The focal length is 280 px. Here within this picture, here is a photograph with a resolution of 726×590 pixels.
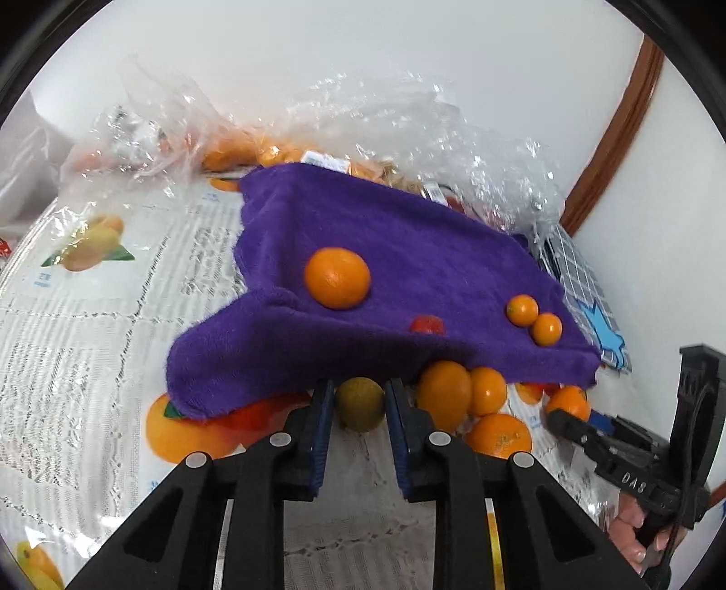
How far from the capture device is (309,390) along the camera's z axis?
0.448ft

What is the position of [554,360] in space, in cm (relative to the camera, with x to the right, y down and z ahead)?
(16.6, 4.0, 19.3)

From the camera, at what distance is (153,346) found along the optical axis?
11.6cm

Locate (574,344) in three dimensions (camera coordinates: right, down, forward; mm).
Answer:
(239, 35, 242)

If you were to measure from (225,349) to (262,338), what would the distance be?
0.055 feet

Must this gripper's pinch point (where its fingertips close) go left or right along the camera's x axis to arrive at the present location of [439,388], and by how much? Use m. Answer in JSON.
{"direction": "right", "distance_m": 0.043}

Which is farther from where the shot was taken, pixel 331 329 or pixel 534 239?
pixel 534 239

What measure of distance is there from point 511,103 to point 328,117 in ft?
1.148

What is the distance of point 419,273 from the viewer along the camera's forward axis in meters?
0.246

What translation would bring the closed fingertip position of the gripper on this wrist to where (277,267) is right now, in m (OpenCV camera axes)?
(-0.042, -0.059, 0.008)

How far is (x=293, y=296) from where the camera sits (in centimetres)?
13.1

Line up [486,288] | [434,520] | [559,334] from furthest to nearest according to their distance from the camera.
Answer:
[486,288]
[559,334]
[434,520]

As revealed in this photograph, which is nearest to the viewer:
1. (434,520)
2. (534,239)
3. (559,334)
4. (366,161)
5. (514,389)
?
(434,520)

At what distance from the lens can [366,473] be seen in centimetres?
11.8

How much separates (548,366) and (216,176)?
0.370 metres

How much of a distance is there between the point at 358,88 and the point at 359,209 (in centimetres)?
19.7

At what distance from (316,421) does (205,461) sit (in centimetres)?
3.9

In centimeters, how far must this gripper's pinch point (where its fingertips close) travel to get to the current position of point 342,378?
1.2

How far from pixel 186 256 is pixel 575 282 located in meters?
0.554

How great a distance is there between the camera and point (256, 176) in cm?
24.2

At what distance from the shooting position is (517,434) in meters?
0.126

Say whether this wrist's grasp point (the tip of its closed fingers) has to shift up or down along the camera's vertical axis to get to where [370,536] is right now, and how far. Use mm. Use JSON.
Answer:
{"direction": "down", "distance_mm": 65}

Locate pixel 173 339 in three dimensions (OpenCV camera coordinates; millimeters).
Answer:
(-98, 14, 124)

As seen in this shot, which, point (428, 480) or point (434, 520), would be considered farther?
point (434, 520)

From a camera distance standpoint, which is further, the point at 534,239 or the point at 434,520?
the point at 534,239

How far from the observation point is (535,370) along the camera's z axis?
193 mm

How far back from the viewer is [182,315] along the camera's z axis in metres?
0.136
